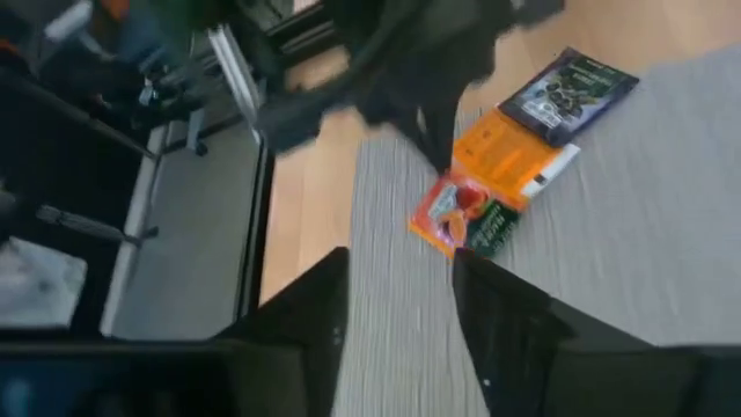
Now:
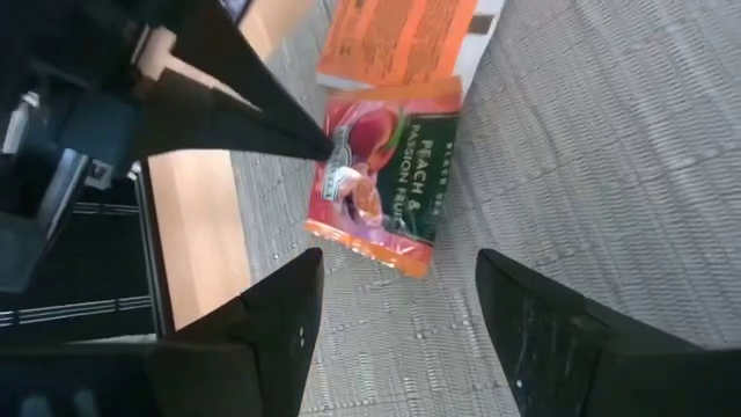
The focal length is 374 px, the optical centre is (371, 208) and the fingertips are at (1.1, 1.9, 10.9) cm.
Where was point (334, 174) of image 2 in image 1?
[439, 207]
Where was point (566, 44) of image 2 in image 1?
[575, 206]
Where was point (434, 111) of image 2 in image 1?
[508, 204]
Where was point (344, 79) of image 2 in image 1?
[462, 164]
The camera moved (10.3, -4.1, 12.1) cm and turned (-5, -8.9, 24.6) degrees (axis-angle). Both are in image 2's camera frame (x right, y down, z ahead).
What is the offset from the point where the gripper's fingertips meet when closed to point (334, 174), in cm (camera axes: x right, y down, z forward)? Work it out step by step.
Same point in image 1: (439, 207)
Lens distortion: small
Corrected for the turn = (439, 207) rotated by (5, 8.9, -24.6) degrees = (486, 132)
Parallax in x = 486 - 334 = 152 px
Pixels from centre = 486 - 371 = 115 px
Depth = (focal length * move right - pixels from centre * move ahead) / parallax = (374 * 10.3 - 115 * 12.1) / 152 = (3852.2 - 1391.5) / 152 = 2460.7 / 152 = 16.2 cm
Right of the camera = (x - centre x) * depth / focal length = (334 - 371) * 16.2 / 374 = -1.6 cm
Down from the camera = (y - centre y) * depth / focal length = (174 - 208) * 16.2 / 374 = -1.5 cm
Offset = (right, down, depth) - fingertips = (-1.6, -1.5, 16.2) - (1.1, 1.9, 10.9) = (-2.7, -3.4, 5.3) cm
Between the fingers? no
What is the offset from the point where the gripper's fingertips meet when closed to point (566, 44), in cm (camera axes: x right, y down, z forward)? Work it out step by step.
Same point in image 1: (575, 206)
Lens distortion: small
Corrected for the turn = (575, 206) rotated by (5, 8.9, -24.6) degrees = (630, 64)
Parallax in x = 630 - 566 = 64 px
Pixels from centre = 630 - 371 = 259 px
Depth = (focal length * move right - pixels from centre * move ahead) / parallax = (374 * 10.3 - 259 * 12.1) / 64 = (3852.2 - 3133.9) / 64 = 718.3 / 64 = 11.2 cm
Right of the camera = (x - centre x) * depth / focal length = (566 - 371) * 11.2 / 374 = 5.8 cm
Down from the camera = (y - centre y) * depth / focal length = (44 - 208) * 11.2 / 374 = -4.9 cm
Offset = (right, down, depth) - fingertips = (5.8, -4.9, 11.2) - (1.1, 1.9, 10.9) = (4.7, -6.8, 0.3) cm
Between the fingers? no
